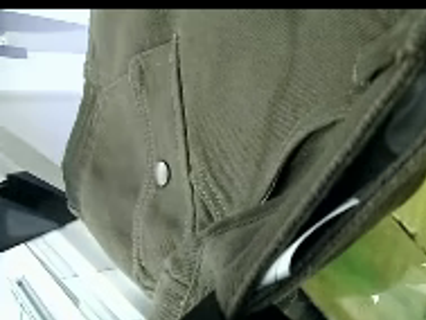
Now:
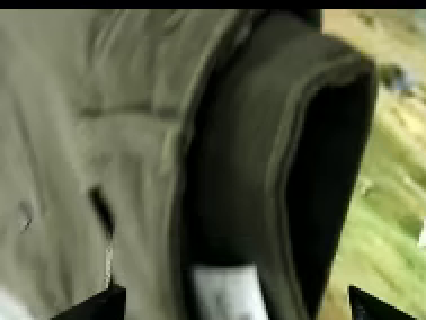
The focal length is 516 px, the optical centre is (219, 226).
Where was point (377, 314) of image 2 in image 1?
on the gripper
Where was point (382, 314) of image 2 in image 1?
on the gripper
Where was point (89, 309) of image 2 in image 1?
on the gripper
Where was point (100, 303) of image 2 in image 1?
on the gripper
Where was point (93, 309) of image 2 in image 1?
on the gripper
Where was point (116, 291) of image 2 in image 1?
on the gripper
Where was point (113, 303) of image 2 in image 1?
on the gripper
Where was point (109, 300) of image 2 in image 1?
on the gripper
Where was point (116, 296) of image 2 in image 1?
on the gripper
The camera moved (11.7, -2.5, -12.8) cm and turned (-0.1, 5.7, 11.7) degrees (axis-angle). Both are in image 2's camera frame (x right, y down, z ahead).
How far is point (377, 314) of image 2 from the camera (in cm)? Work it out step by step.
Same point in image 1: it moves with the camera, so can't triangulate
Depth by eye ≈ 14.4 cm
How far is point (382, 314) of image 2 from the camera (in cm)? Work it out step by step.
Same point in image 1: it moves with the camera, so can't triangulate
Depth by eye ≈ 14.3 cm
